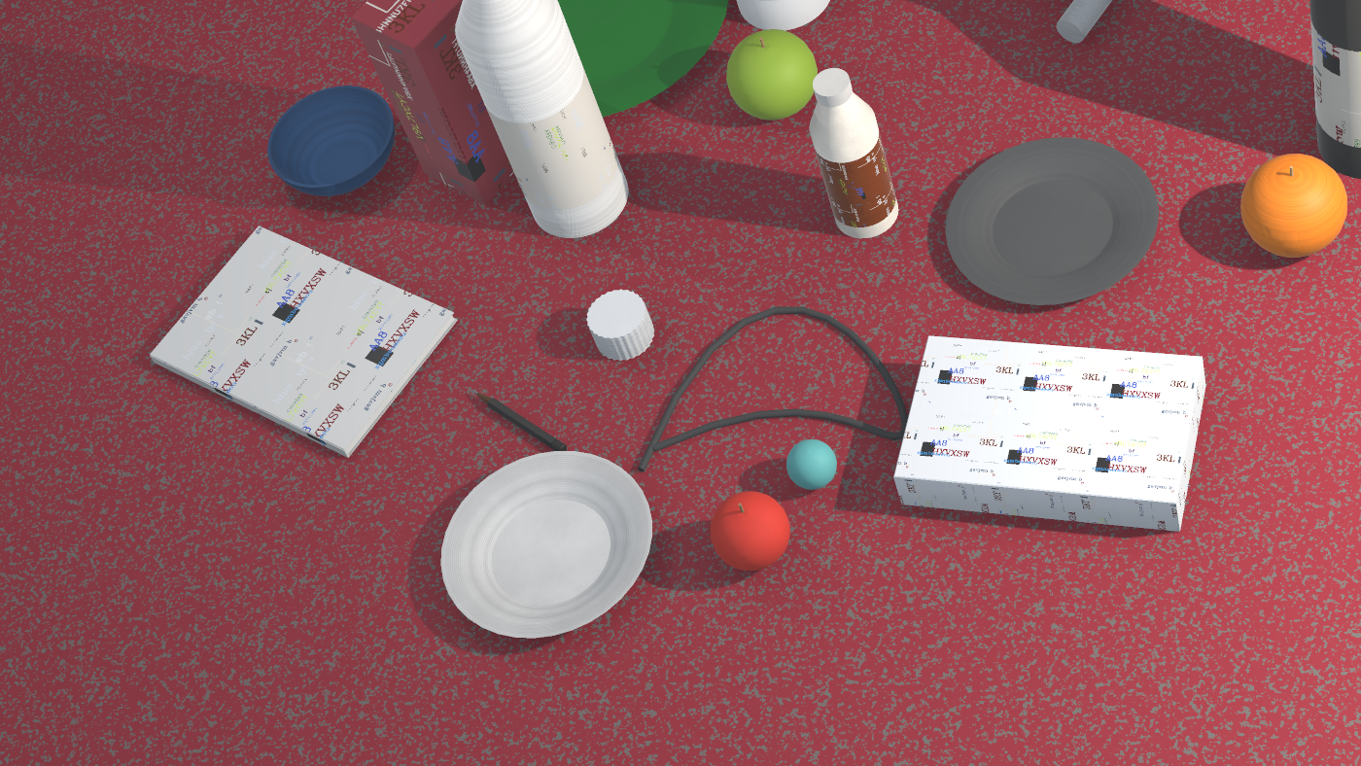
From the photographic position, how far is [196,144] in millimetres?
2487

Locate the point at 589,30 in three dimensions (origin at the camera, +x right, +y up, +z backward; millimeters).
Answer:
(-84, 325, -2450)

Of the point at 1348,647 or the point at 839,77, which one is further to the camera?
the point at 839,77

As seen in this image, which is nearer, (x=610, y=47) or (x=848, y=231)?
(x=848, y=231)

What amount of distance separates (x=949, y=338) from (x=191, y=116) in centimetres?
81.4

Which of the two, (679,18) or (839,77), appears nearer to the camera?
(839,77)

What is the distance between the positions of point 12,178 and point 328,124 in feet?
1.052

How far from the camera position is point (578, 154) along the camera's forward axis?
2.236 metres

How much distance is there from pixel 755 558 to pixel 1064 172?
1.469 ft

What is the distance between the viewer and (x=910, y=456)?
2054mm

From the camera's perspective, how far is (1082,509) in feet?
6.620

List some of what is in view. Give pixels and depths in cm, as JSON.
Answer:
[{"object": "pencil", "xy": [523, 423], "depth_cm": 219.9}, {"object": "box", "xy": [435, 92], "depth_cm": 223.9}]

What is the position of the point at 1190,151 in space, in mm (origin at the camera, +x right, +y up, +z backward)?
(425, 193, -2216)

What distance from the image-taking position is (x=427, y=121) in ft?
7.542

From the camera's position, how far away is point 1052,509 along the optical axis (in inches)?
79.88

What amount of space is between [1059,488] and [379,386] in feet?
1.967

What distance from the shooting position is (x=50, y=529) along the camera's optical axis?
2.260 meters

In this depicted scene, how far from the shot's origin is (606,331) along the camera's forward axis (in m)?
2.205
